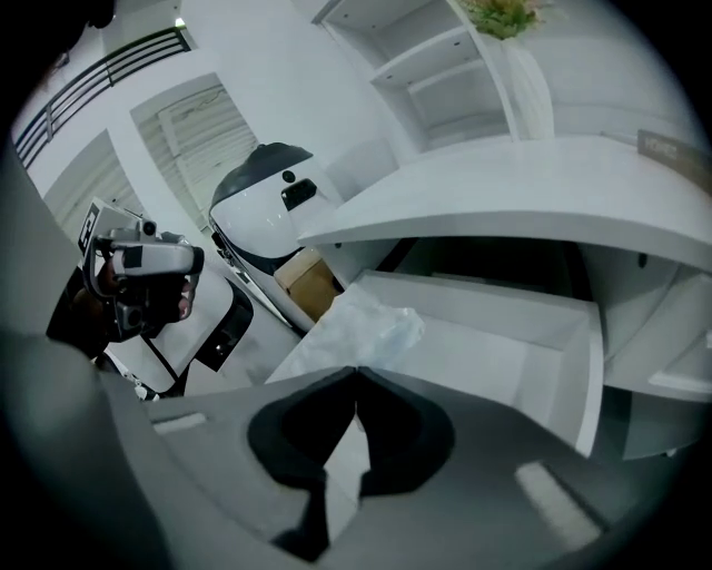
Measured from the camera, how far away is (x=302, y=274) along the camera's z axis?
38.3 centimetres

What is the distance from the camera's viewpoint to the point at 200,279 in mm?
482

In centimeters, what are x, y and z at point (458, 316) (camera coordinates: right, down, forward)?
(14.0, 4.5, 21.0)

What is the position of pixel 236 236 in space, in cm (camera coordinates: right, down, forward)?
(-50.1, -19.7, 59.4)

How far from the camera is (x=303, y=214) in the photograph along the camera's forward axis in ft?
2.083

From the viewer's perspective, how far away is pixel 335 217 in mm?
242

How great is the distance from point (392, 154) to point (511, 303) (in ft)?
2.451

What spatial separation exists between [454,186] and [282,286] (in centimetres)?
40.9

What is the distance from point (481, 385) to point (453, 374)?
3.8 centimetres

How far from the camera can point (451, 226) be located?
3.66 inches

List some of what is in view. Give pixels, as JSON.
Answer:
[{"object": "drawer", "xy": [579, 357]}]

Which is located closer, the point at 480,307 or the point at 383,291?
the point at 480,307

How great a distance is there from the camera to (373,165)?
70.8 centimetres

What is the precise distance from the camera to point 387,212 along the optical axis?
147mm

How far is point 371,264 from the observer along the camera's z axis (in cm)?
36.4

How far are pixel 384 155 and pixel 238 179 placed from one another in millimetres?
612

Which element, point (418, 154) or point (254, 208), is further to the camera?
point (254, 208)
